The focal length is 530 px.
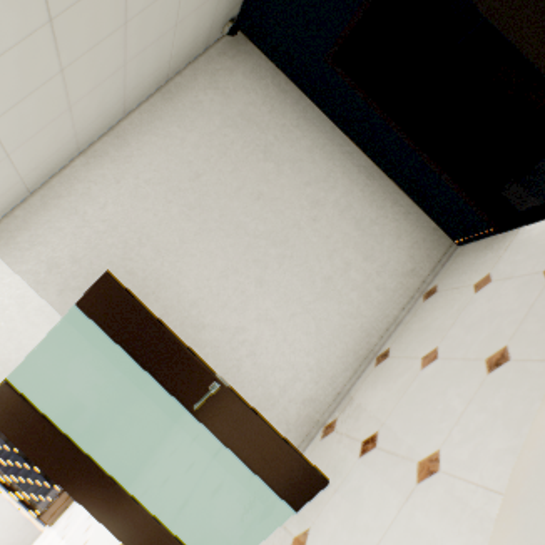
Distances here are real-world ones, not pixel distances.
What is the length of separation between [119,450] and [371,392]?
1965 millimetres

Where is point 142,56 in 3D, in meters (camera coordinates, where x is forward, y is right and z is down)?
(3.75, -0.94, -1.58)

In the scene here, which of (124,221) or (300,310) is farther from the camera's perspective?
(300,310)

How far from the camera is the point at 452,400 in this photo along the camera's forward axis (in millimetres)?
3283

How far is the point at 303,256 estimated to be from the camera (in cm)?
474

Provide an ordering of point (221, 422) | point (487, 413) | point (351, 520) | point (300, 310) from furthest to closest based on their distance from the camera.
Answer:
point (300, 310) > point (221, 422) > point (351, 520) > point (487, 413)

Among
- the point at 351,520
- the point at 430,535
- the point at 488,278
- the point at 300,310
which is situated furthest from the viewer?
the point at 300,310

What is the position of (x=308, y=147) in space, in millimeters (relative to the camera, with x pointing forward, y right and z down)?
(4895, 337, -1178)

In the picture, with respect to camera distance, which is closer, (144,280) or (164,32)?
(164,32)

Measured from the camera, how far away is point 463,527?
2.47 meters

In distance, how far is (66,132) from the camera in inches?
149

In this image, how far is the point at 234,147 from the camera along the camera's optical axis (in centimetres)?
470

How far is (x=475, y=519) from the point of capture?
8.03ft

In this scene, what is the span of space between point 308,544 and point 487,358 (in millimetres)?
1566

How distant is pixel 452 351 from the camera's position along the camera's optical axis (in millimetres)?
3719

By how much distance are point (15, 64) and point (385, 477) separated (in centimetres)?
304

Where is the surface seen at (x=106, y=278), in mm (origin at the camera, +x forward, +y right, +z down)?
(3552, -1092, 22)

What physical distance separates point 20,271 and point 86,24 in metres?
2.08

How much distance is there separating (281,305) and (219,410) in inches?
47.6

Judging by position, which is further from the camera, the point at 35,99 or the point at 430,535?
the point at 35,99

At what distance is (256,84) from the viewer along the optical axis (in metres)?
4.85

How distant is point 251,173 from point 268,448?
2.30 meters

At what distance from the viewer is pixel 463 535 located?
7.98 ft
